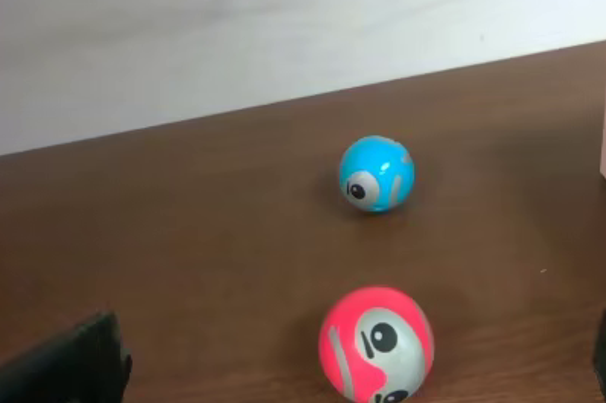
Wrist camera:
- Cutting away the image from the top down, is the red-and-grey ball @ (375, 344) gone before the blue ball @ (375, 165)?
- no
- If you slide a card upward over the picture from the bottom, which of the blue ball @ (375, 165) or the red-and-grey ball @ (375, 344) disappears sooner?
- the red-and-grey ball
